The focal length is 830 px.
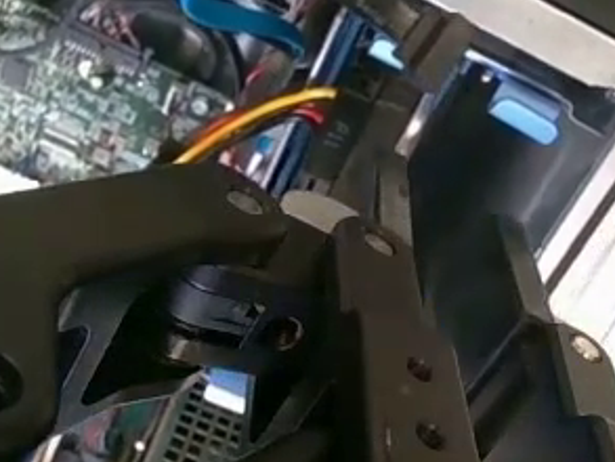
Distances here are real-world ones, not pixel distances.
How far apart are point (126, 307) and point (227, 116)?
0.105m

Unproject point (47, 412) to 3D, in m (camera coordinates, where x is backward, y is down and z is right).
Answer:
(-0.071, 0.015, -0.021)

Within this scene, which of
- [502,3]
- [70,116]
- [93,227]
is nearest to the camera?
[93,227]

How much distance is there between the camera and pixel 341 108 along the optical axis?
0.193 metres

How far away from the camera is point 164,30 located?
0.339m

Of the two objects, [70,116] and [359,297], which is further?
[70,116]

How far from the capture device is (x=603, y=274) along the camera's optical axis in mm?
385

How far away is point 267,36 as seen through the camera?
22.6 cm

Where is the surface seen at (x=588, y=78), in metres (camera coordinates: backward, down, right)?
(-0.172, -0.032, 0.060)

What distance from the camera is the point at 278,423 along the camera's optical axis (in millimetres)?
107

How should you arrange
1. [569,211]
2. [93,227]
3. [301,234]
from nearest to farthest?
[93,227] < [301,234] < [569,211]

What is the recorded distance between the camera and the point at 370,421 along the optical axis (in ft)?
0.261

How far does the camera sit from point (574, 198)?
19.0cm

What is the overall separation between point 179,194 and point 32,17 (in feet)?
0.848

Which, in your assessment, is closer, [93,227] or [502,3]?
[93,227]

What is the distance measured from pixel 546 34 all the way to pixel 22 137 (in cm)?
25.5

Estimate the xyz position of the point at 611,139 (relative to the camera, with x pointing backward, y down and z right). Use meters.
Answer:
(-0.184, -0.021, 0.070)

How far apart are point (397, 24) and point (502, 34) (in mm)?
36

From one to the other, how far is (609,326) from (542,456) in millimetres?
318

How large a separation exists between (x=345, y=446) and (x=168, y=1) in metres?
0.270

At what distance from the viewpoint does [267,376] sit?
0.361ft

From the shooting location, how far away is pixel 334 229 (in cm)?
12.1
